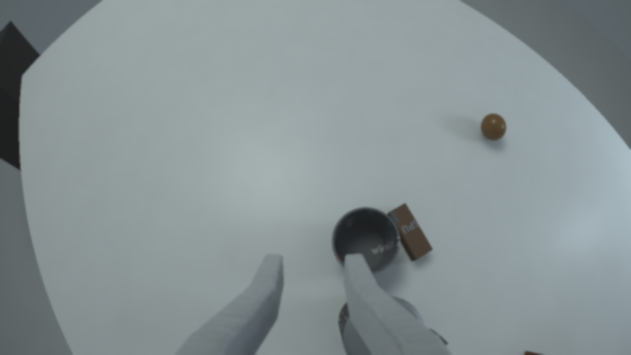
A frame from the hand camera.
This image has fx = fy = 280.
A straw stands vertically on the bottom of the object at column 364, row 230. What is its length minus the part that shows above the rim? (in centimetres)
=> 5.4 cm
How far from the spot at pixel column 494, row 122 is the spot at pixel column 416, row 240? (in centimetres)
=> 21.4 cm
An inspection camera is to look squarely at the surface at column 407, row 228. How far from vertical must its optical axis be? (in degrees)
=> 0 degrees
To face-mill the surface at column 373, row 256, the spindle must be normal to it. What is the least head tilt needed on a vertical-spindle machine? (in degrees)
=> 0 degrees
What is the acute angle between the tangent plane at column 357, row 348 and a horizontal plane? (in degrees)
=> 0 degrees
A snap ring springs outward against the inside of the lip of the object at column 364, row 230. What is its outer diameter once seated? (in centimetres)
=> 6.6 cm
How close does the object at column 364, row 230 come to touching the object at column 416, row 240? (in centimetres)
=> 1.5 cm
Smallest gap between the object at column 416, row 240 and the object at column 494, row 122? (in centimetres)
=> 17.9 cm
